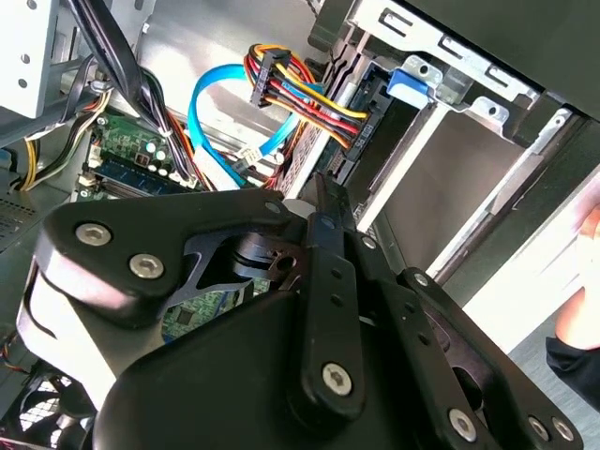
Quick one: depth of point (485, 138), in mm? It's about 218 millimeters away.
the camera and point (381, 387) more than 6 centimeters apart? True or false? True.
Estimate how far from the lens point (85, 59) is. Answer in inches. It's about 8.5 inches away.
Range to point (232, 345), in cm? It's 6.9 centimeters away.
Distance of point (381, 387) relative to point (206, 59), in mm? Close to 287 millimeters.
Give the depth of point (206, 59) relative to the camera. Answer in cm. I'd say 29.4 centimeters.
